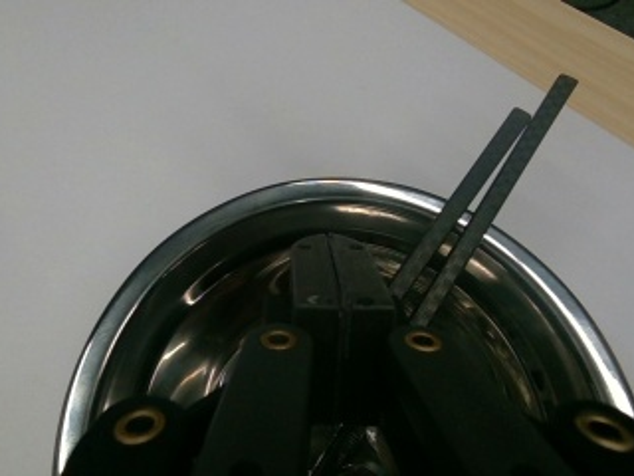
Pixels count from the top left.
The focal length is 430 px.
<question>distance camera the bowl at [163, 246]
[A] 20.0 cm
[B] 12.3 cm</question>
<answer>[B]</answer>
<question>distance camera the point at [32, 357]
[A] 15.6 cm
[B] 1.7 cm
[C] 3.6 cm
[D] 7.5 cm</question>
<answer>[A]</answer>
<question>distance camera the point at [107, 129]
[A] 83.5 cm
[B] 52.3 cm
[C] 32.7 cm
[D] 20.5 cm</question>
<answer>[D]</answer>
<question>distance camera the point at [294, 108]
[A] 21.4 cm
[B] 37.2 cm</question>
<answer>[A]</answer>
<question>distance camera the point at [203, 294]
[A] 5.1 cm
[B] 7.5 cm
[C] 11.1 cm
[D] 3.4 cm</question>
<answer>[C]</answer>
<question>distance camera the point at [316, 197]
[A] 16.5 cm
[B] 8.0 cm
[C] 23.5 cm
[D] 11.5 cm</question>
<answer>[D]</answer>
